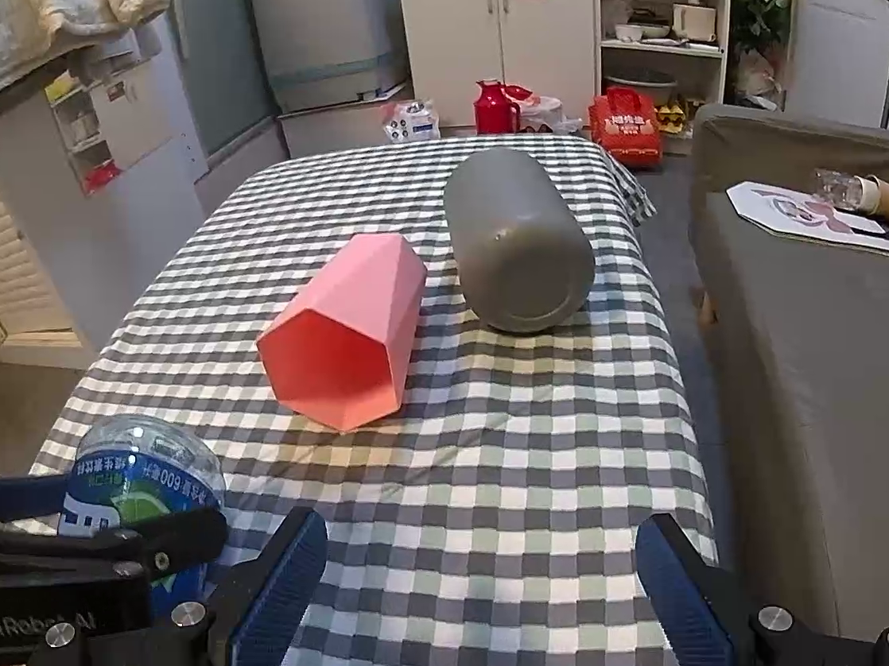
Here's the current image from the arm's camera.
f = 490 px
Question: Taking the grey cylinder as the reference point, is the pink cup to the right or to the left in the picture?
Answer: left

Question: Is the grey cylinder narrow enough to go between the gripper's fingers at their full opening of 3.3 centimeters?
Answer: no

